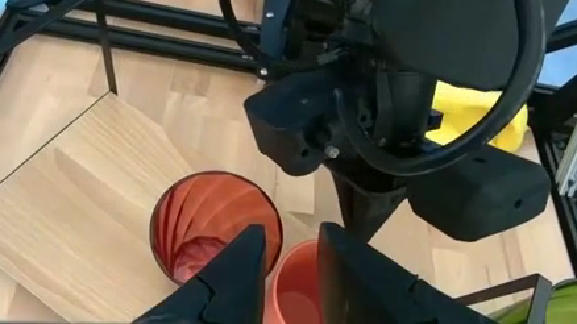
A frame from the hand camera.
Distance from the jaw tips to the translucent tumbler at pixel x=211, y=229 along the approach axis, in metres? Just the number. 0.241
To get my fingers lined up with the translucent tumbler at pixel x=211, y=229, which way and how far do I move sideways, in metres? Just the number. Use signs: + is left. +0.049
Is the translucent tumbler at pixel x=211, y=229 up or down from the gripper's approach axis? down
